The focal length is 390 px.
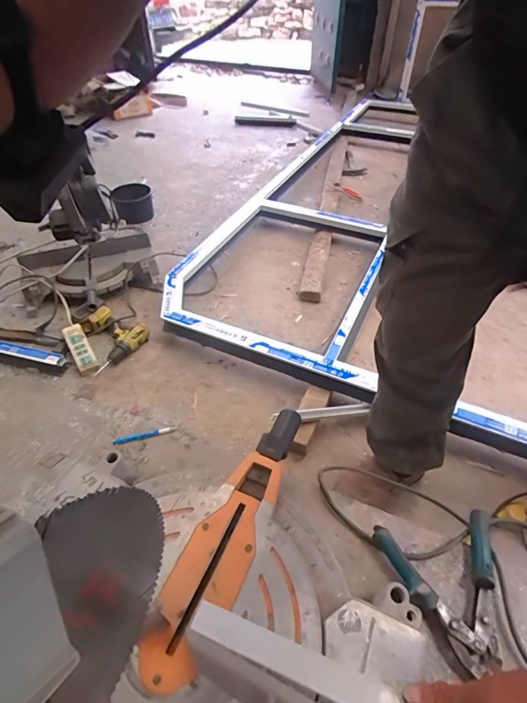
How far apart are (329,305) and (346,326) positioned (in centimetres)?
20.8

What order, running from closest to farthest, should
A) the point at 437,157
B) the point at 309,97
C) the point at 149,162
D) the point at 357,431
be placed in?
the point at 437,157 < the point at 357,431 < the point at 149,162 < the point at 309,97

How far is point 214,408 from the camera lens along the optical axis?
101.9 cm

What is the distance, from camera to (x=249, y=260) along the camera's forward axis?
145.5cm

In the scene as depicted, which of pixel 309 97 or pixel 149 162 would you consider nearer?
pixel 149 162

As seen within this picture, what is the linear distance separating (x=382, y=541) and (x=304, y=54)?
8.966 ft

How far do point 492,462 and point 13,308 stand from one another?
4.377ft

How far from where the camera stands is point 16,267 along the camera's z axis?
1.125m

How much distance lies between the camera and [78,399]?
99.9 cm

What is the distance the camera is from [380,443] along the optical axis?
81.1 centimetres

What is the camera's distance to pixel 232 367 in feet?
3.638

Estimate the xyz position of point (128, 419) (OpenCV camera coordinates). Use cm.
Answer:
(-22.9, 11.6, 66.6)

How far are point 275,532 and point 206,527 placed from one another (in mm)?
84

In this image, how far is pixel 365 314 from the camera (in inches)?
46.56

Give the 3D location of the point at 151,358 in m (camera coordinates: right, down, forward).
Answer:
(-0.316, 0.021, 1.102)

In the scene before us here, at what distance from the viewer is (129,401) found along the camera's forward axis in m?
1.015

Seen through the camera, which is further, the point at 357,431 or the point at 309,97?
the point at 309,97

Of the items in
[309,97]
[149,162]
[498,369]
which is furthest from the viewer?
[309,97]

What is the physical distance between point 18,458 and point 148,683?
0.584 meters

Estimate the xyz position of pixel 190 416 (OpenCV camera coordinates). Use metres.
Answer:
(-0.187, 0.166, 1.001)

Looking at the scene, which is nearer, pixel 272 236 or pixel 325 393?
pixel 325 393

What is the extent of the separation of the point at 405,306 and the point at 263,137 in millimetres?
1819

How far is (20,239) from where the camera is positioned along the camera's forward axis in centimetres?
128.0
